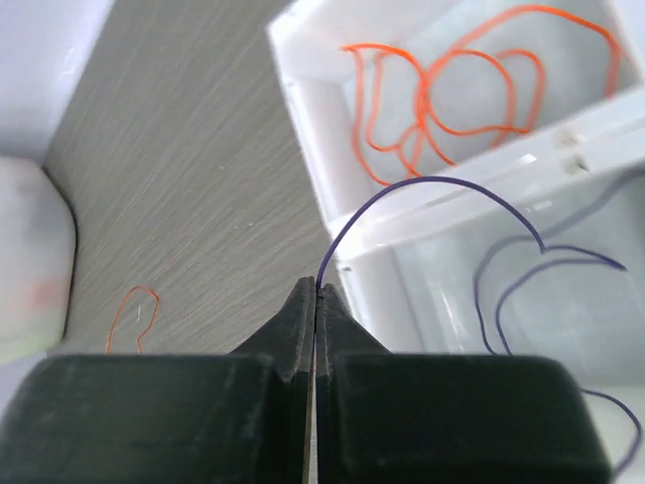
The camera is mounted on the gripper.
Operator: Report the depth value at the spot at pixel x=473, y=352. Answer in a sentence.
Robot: That's 23.6 cm.
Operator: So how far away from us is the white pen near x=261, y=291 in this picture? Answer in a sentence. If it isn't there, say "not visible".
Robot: not visible
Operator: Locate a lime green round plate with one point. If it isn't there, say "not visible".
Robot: not visible
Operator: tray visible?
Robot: Yes
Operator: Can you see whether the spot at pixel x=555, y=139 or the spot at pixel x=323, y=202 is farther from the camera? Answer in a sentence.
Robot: That's the spot at pixel x=323, y=202.
